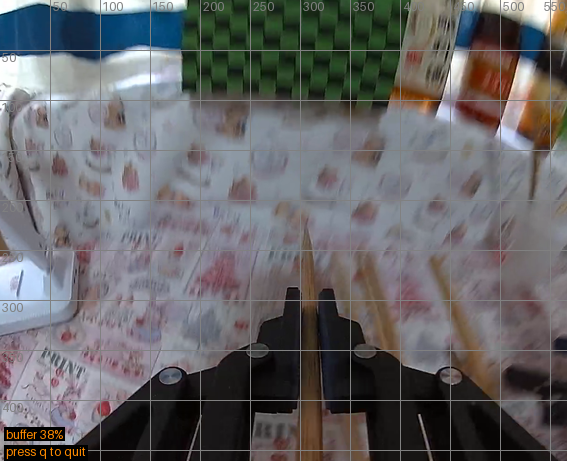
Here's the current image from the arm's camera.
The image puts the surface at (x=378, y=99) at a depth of 20 cm.
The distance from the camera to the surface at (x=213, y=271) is 25 cm.
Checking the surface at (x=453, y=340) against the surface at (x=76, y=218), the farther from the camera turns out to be the surface at (x=76, y=218).
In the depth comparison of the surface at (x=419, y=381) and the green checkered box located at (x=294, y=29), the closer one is the surface at (x=419, y=381).
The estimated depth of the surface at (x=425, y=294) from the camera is 24 cm.
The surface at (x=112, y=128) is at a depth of 24 cm.
